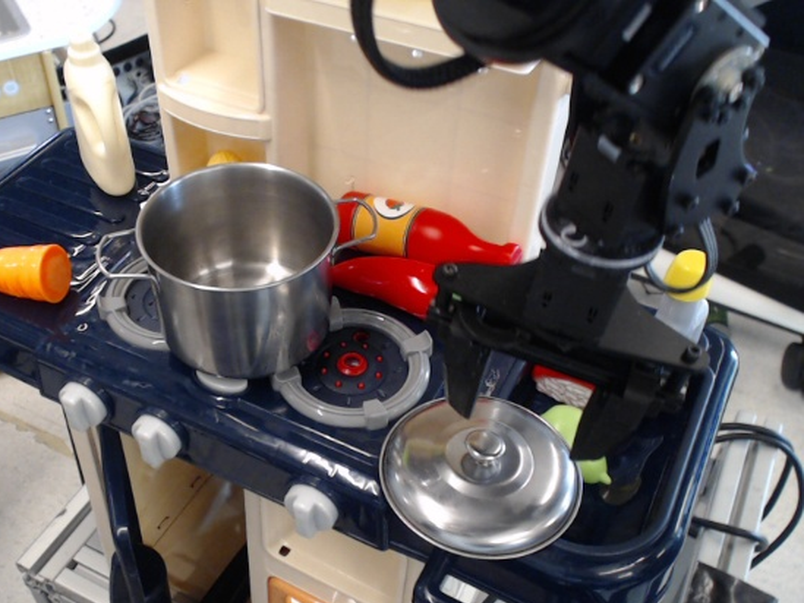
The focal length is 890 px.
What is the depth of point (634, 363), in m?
0.33
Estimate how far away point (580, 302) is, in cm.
30.6
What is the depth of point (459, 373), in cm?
35.4
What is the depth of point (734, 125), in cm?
24.5
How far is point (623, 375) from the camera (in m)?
0.33
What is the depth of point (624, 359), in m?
0.34
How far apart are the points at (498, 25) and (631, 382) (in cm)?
18.3
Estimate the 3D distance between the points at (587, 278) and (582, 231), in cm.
1.9
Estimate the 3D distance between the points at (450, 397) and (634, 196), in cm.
13.0
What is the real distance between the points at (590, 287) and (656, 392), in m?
0.06
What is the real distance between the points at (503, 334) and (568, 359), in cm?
2.6
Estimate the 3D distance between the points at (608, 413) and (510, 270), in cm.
6.6
